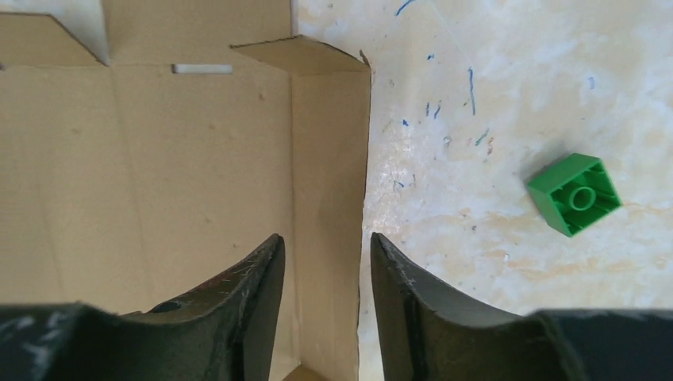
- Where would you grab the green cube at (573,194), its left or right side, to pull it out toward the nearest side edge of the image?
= right
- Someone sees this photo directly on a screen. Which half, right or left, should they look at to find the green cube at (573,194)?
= right
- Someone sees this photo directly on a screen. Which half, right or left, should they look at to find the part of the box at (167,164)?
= left
